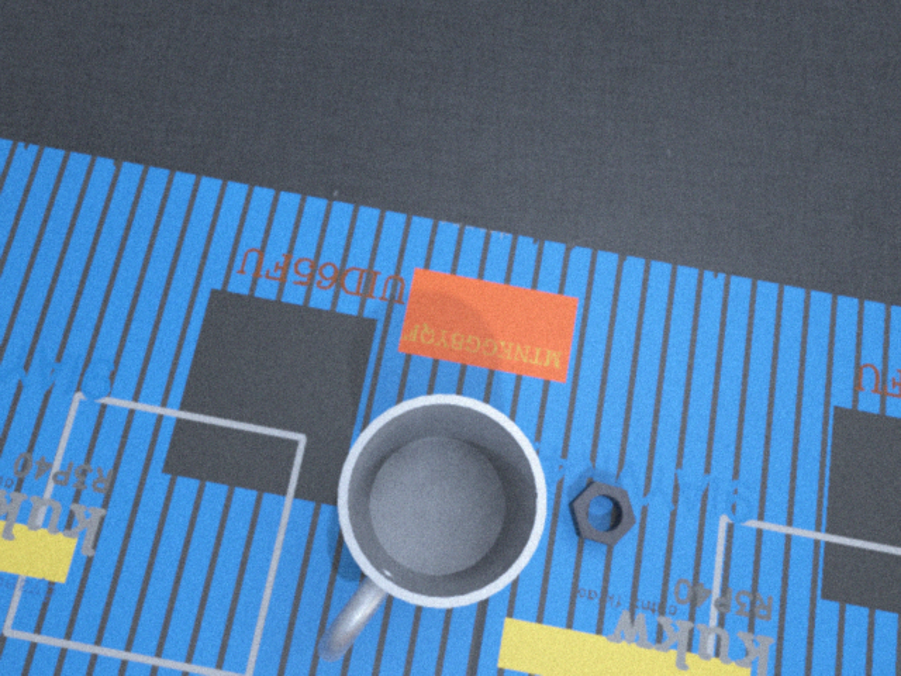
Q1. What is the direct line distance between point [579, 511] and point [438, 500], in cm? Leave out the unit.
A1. 6

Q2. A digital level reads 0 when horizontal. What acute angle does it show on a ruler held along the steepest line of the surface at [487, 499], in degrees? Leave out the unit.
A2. 0

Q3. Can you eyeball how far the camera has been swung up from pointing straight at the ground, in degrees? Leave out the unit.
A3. 13

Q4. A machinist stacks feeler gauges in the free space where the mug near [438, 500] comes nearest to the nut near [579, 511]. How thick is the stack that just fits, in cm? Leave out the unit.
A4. 3

